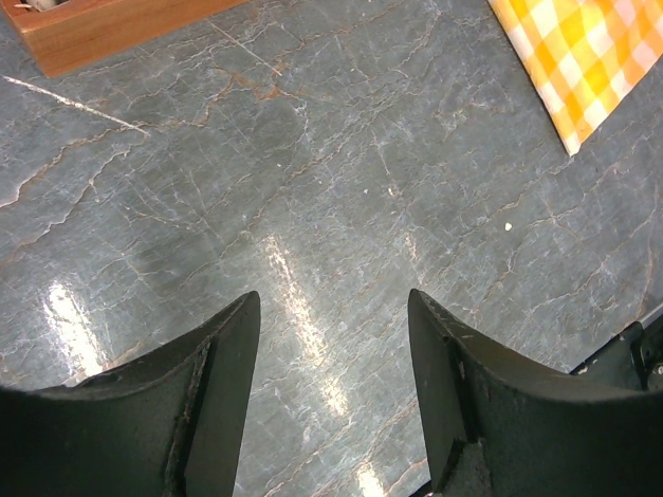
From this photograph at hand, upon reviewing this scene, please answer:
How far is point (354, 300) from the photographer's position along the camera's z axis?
11.06 inches

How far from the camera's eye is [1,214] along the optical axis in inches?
7.93

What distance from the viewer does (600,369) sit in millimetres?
388

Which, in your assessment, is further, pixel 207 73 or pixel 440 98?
pixel 440 98

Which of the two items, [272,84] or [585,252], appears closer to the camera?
[272,84]

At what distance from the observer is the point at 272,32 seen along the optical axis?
0.26 m

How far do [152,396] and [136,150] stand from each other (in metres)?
0.20

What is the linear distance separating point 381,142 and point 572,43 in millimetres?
225

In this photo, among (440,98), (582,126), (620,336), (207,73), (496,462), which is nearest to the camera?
(496,462)

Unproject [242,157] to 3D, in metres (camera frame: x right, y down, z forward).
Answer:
(-0.053, -0.055, 0.250)

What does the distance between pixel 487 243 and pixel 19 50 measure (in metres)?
0.32

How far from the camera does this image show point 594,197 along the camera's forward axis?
0.39 m

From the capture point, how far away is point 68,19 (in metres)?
0.17

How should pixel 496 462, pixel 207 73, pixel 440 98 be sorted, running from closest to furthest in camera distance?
pixel 496 462 < pixel 207 73 < pixel 440 98

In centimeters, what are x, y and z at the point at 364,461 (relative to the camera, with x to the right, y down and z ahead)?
(2.3, 14.7, 28.3)

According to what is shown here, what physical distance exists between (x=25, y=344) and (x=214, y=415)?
168 millimetres

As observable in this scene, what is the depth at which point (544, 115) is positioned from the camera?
0.36 meters

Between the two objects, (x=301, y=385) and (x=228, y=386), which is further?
(x=301, y=385)

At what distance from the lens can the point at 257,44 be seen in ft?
0.83

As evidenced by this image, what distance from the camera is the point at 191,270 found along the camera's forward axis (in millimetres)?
238

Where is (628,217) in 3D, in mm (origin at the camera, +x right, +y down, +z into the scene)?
(301, -32, 410)

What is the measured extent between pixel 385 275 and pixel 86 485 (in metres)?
0.25

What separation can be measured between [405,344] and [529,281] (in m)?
0.13
